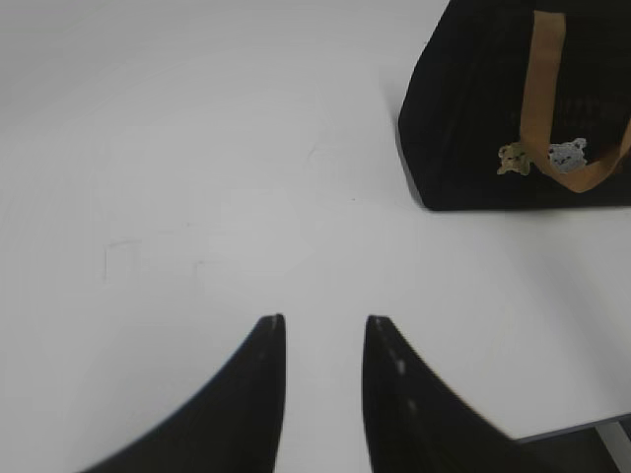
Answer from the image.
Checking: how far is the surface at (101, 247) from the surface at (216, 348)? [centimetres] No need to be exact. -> 14 centimetres
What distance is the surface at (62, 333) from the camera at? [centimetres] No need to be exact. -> 35 centimetres
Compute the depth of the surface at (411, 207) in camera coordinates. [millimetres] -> 446 millimetres
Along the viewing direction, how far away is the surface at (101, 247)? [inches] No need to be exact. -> 16 inches
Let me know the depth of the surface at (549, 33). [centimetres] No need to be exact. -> 34 centimetres
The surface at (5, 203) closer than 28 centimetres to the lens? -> No
